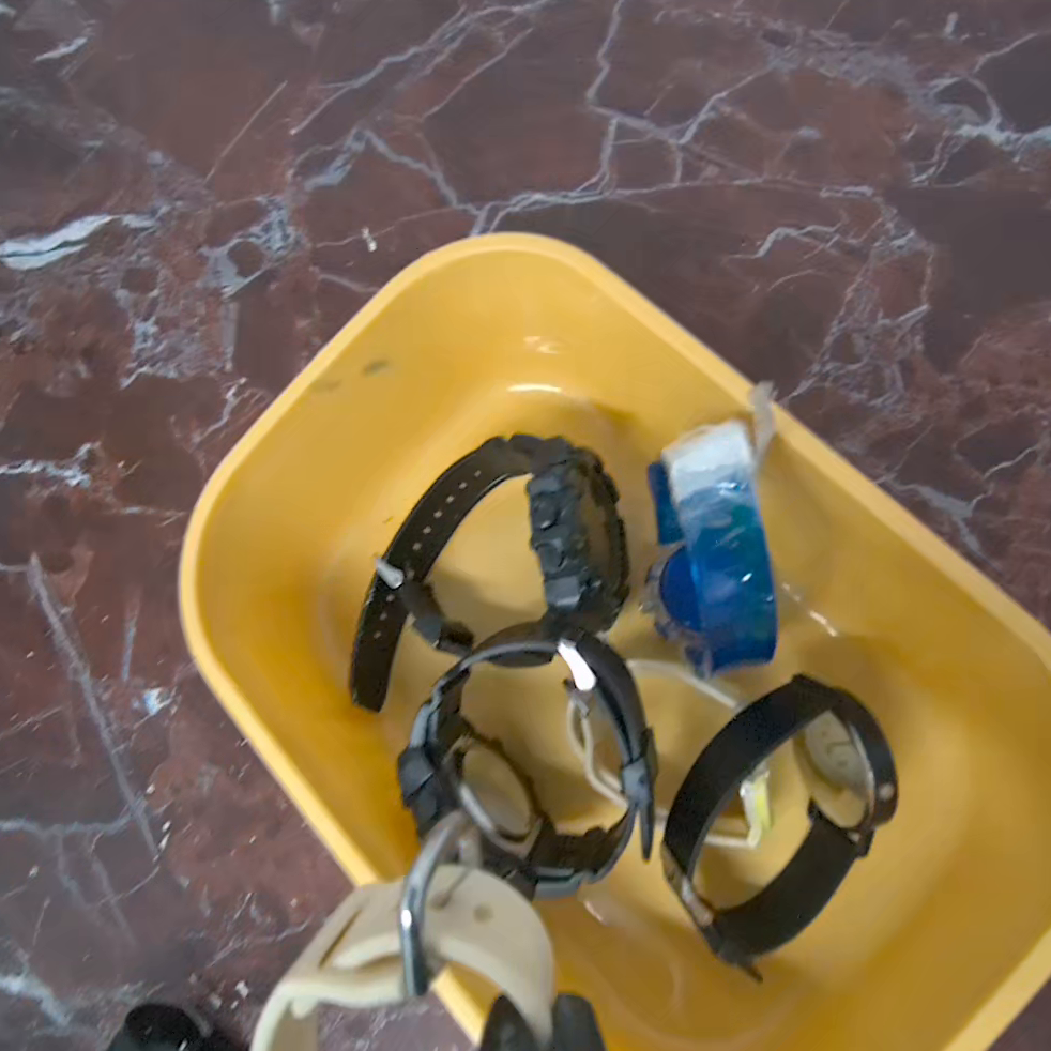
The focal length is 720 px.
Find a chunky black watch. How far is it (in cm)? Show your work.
Location: (746, 928)
Edges: (697, 757), (846, 874)
Apparent span = √((846 − 697)² + (874 − 757)²) = 189 px
Actual span ≈ 5.6 cm
Depth = focal length × actual span / apparent span = 720 × 5.6 / 189 = 21.3 cm
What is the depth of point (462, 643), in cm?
25.2
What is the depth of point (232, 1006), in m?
0.26
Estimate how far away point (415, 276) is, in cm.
22.7
